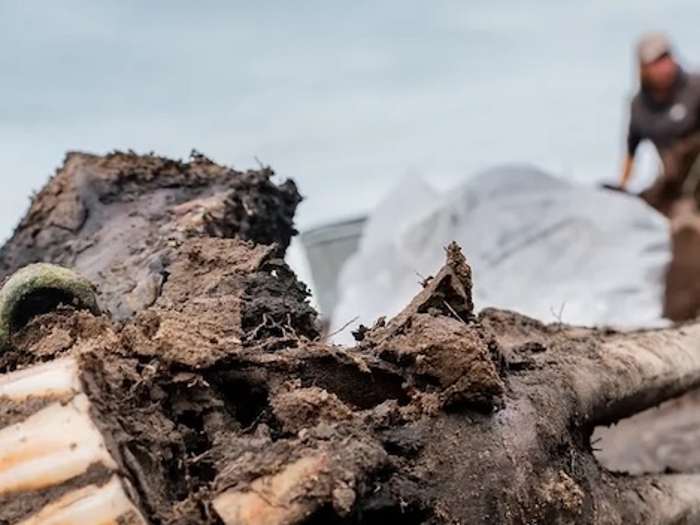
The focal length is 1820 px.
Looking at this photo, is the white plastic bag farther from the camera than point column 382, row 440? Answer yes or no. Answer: Yes
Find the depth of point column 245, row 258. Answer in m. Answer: Around 1.87 meters
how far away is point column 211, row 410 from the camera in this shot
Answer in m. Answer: Around 1.65 meters
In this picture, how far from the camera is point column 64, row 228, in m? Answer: Around 2.31 meters
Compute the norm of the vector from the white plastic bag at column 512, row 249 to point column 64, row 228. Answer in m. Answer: Around 1.97 meters
